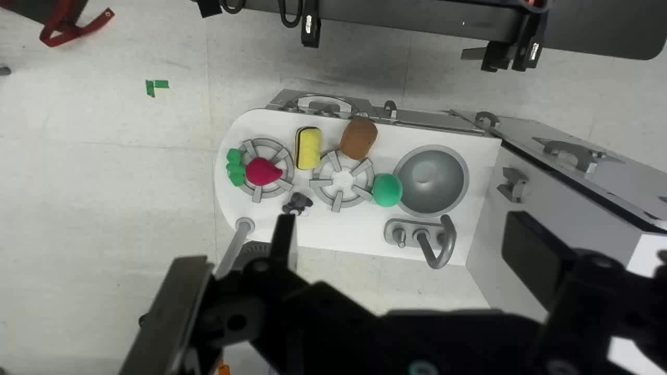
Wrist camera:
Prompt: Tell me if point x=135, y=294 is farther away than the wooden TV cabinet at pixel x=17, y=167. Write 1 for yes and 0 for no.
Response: no wooden TV cabinet in this image

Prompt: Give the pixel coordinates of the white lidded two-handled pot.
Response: not in the image

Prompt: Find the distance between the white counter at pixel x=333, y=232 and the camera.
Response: roughly 852 mm

